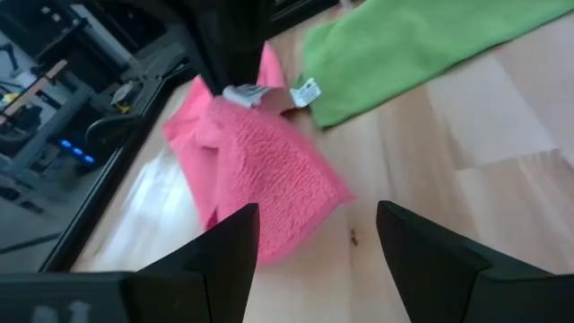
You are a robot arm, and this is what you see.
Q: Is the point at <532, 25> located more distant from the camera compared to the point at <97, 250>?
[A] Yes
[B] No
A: [B] No
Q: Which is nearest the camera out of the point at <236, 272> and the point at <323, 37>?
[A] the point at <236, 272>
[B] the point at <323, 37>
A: [A] the point at <236, 272>
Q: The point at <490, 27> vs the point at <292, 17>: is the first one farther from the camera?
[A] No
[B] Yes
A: [A] No
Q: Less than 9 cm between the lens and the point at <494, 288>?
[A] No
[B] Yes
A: [B] Yes
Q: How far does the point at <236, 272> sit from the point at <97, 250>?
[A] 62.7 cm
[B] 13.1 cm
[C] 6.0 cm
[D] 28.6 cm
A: [D] 28.6 cm
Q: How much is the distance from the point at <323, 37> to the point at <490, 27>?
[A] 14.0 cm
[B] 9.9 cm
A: [A] 14.0 cm
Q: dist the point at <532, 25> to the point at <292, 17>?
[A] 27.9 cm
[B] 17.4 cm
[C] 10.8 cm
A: [A] 27.9 cm
